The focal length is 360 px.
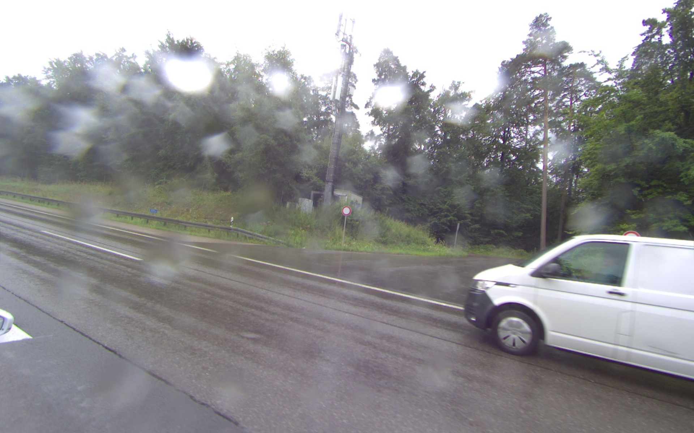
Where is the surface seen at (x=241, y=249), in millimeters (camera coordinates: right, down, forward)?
(-6306, 1332, 20952)

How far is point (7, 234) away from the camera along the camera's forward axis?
10401 millimetres

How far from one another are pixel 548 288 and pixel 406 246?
23.1 meters

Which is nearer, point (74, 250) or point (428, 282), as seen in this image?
point (74, 250)

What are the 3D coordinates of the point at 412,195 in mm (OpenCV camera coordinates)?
(8672, -4037, 48667)

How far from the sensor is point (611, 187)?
63.4ft

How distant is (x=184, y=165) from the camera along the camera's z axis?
32.7 metres

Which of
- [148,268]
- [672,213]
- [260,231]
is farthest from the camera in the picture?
[260,231]

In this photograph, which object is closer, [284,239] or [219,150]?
[284,239]

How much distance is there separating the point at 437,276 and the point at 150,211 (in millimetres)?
20269

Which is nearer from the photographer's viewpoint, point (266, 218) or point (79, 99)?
point (266, 218)

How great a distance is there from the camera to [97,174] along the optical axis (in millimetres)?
42254

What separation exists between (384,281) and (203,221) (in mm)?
16581

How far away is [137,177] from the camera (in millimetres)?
37133

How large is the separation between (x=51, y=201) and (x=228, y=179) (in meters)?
15.7

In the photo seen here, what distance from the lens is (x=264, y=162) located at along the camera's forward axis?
75.9ft

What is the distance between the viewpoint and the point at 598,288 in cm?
489

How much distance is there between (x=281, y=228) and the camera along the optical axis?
887 inches

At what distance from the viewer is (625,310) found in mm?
4704

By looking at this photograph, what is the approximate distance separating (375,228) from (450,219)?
63.3 feet

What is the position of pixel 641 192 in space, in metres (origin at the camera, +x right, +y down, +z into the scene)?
(13.62, -1.52, 16.61)

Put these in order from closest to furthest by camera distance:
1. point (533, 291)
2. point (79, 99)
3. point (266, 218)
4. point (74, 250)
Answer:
point (533, 291), point (74, 250), point (266, 218), point (79, 99)

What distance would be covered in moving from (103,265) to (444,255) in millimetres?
23588
